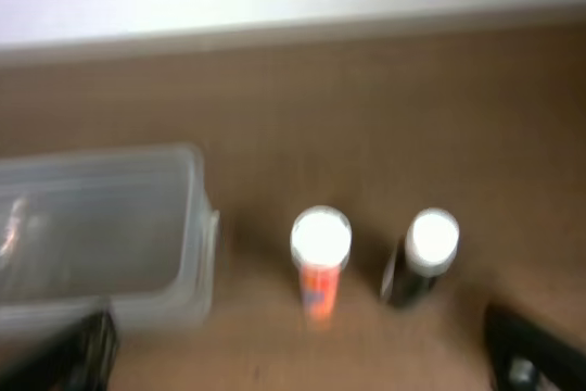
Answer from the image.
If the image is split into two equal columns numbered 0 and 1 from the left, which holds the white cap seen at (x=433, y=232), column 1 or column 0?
column 1
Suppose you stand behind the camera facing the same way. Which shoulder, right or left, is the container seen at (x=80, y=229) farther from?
right
